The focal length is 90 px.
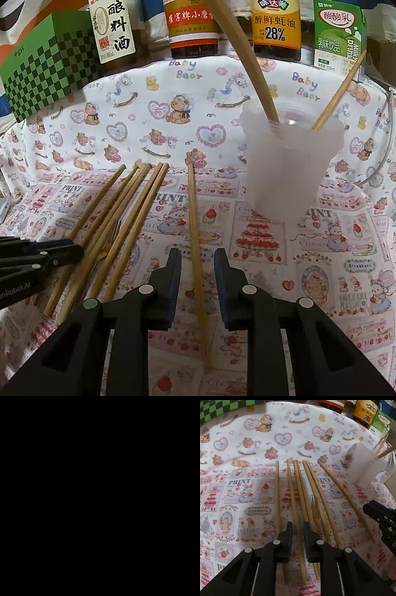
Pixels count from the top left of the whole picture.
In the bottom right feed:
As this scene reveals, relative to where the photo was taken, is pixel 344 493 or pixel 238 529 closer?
pixel 238 529

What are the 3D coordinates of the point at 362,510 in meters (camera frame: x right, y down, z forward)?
(0.143, 0.026, 0.169)

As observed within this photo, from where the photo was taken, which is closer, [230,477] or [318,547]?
[318,547]

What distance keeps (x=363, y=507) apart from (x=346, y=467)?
16.7 cm

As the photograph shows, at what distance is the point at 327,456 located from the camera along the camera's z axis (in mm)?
220

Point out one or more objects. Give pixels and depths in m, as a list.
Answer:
- chopstick (294, 503): 0.151 m

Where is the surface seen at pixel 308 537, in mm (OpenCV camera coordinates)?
(11, 40, 89)

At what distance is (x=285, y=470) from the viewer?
0.196 m

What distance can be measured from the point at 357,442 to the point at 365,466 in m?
0.080

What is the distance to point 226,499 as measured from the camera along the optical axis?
0.136m

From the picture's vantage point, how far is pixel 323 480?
0.646ft

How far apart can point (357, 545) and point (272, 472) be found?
0.224 metres

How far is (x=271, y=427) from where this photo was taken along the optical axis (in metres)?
0.128

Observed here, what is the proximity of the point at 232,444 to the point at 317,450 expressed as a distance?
192 mm

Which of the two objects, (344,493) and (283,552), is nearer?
(283,552)

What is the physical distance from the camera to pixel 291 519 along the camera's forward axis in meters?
0.138

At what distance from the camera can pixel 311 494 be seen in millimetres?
168

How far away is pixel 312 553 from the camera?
68 mm
